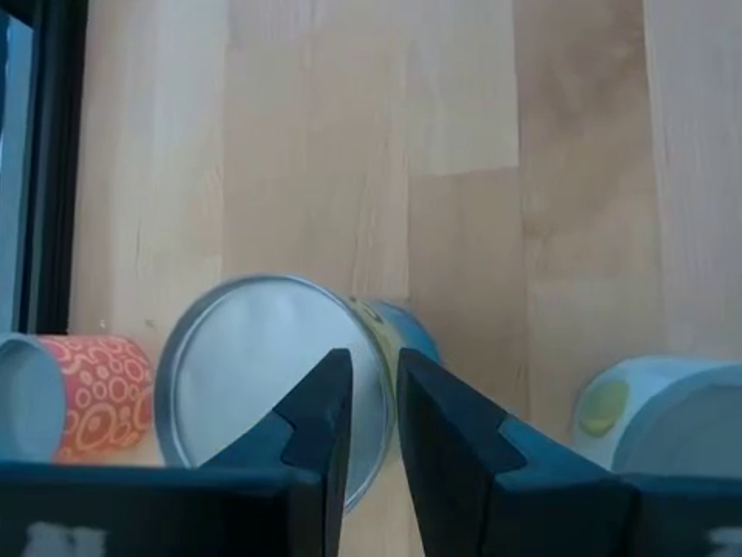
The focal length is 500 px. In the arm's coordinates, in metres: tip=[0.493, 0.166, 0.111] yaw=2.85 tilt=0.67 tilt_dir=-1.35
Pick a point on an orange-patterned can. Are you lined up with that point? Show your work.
Orange-patterned can: at (54, 395)
Going straight down, the gripper lands at: (386, 372)
Offset right in the image ≈ -0.153 m
Offset up in the image ≈ -0.005 m
Image right, in the arm's axes = (cos(yaw), sin(yaw)) = (cos(2.85), sin(2.85)) = (-0.958, 0.287)
Image up, in the arm's axes = (-sin(yaw), cos(yaw)) = (-0.287, -0.958)
Move = offset right × image right + offset up × image up = -0.153 × (-0.958, 0.287) + (-0.005) × (-0.287, -0.958) = (0.148, -0.039) m
Goal = tip + move = (0.493, 0.166) + (0.148, -0.039) = (0.641, 0.127) m
Length of the move = √(0.148² + (-0.039)²) = 0.153 m
Lined up (within 0.02 m)? 0.153 ≥ 0.02, so no
